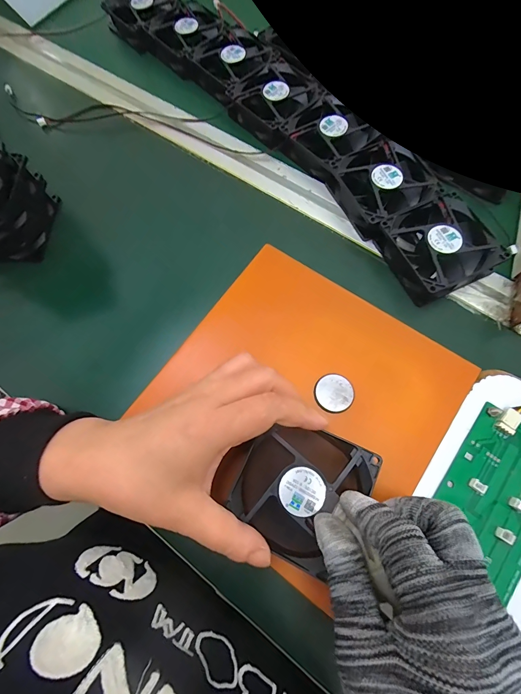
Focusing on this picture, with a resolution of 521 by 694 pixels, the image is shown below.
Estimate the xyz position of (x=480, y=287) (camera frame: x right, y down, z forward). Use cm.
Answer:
(19.9, -5.4, 29.1)

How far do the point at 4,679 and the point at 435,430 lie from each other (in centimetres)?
26.2

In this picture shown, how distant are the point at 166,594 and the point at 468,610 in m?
0.152

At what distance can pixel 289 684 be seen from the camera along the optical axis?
6.99 inches

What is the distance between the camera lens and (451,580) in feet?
0.455

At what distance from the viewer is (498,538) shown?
0.691 ft

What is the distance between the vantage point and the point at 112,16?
41.2cm

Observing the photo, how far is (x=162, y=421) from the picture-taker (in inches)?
7.32

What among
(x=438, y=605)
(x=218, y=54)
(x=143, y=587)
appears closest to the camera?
(x=438, y=605)

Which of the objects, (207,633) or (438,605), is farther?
(207,633)

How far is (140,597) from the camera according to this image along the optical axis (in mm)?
172

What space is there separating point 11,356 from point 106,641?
341 millimetres

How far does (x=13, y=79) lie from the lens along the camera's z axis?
0.402 m

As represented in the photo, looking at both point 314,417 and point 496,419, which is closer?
point 314,417

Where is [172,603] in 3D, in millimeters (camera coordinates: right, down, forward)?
(-49, 145, 181)

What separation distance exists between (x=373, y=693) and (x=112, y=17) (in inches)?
26.41

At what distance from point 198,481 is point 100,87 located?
1.852 feet

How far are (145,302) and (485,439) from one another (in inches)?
18.84

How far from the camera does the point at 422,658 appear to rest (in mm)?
126

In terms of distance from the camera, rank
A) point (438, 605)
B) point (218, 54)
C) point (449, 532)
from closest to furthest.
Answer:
point (438, 605), point (449, 532), point (218, 54)

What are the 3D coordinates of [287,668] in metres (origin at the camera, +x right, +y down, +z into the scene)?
(0.016, 0.190, 0.189)

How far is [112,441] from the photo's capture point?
190 millimetres

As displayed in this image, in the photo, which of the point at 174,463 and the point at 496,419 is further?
the point at 496,419
